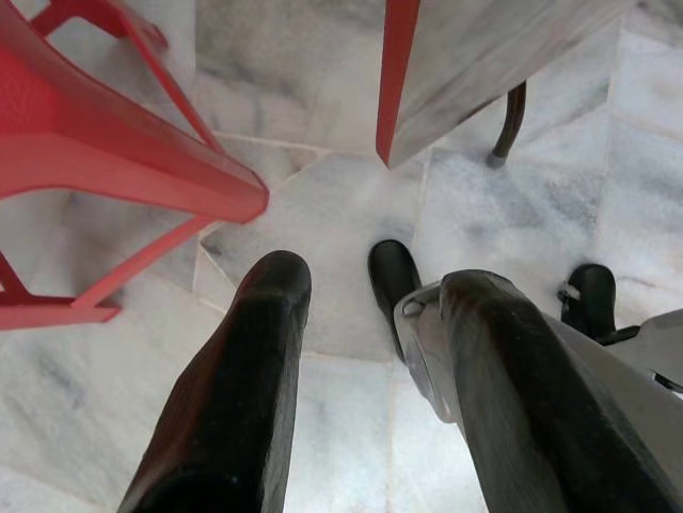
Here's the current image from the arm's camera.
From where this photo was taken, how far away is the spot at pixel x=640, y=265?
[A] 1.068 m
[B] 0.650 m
B
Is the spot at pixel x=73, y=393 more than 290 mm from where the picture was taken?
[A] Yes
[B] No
A
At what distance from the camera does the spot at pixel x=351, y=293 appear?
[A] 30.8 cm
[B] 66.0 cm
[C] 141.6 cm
B
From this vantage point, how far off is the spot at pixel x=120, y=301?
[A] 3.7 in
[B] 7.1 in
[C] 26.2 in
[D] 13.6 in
C
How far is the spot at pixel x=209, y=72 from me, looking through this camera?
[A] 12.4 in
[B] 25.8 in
B
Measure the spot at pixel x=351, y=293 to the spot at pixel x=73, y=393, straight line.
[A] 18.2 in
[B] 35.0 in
A
